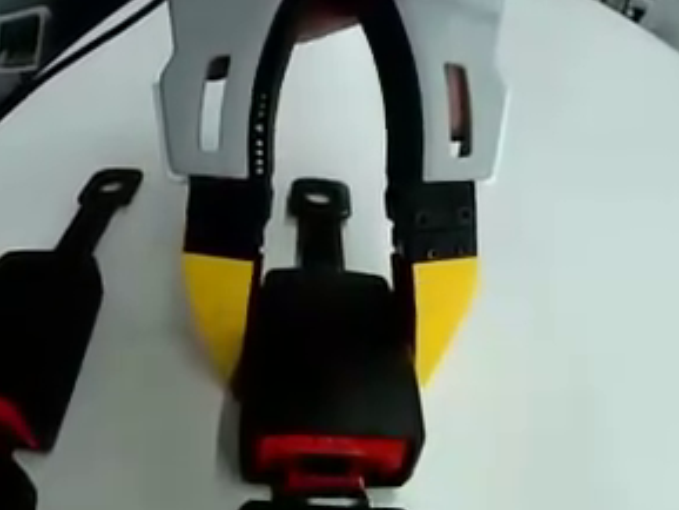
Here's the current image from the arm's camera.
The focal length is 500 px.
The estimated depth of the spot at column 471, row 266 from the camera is 6.2 in.
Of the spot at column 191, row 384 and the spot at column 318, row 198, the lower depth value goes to the spot at column 191, row 384.
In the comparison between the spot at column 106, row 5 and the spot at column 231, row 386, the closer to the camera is the spot at column 231, row 386.
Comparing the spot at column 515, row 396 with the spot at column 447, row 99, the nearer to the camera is the spot at column 447, row 99.
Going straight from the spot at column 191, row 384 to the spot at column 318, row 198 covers 4.4 in.
